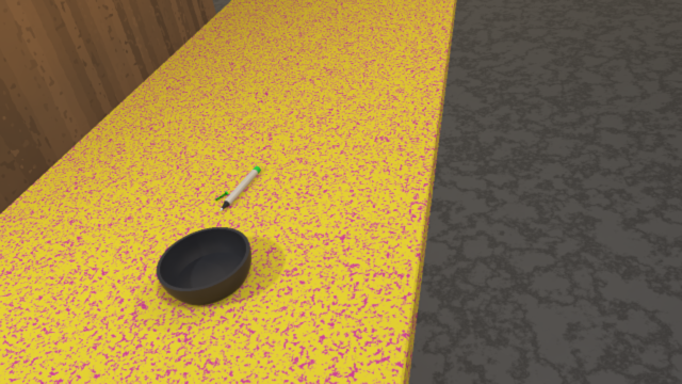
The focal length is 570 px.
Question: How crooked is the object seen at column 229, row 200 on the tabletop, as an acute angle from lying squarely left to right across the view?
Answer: 67°

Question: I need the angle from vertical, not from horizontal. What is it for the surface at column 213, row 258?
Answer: 89°

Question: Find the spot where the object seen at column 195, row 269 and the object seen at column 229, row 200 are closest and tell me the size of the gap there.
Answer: 6.7 cm

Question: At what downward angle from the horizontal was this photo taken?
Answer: 34°

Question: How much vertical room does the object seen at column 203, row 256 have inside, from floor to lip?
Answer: 2.7 cm

